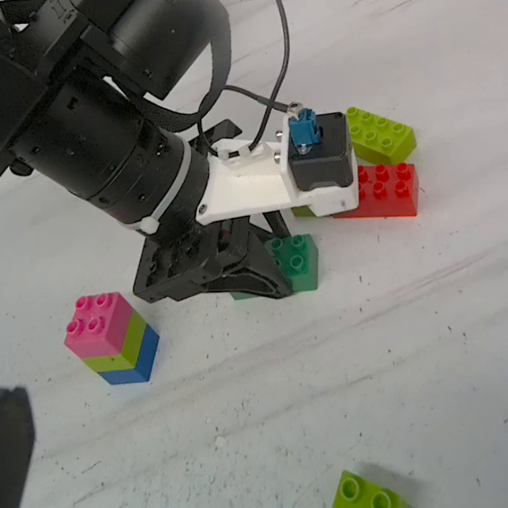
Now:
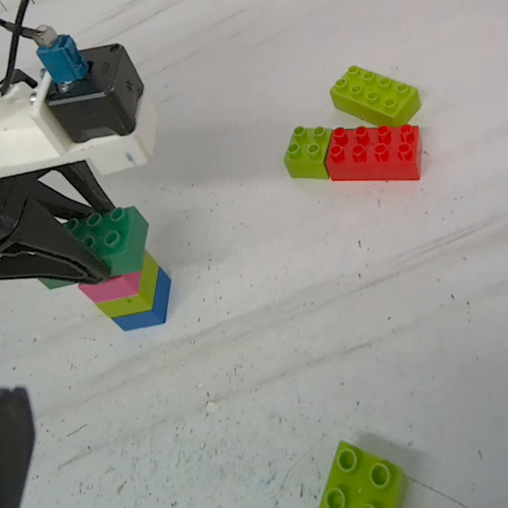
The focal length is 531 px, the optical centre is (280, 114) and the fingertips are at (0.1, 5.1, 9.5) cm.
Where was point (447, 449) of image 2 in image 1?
[446, 478]
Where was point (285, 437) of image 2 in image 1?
[291, 469]
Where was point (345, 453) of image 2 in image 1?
[348, 482]
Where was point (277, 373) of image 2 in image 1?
[283, 406]
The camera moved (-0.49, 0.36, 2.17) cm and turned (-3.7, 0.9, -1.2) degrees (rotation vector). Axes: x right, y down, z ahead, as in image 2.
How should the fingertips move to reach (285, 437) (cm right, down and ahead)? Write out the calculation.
Match in image 1: (291, 469)
Lens distortion: small
Corrected for the turn = (291, 469) rotated by (3.7, -0.9, 1.2) degrees = (276, 421)
Shift in y = 421 - 437 = -16 px
Pixels from centre = 421 - 114 = 307 px
Depth = (focal length × move down - pixels from centre × move ahead) / shift = (531 × 0.36 - 307 × 2.17) / (-16) = (191.16 - 666.19) / (-16) = -475.03 / (-16) = 29.7 cm
Right of the camera ≈ 0.3 cm
Down from the camera ≈ 16.9 cm
Offset = (right, down, depth) - fingertips = (0.3, 16.9, 29.7) - (0.1, 5.1, 9.5) = (0.2, 11.8, 20.2) cm
Between the fingers? no
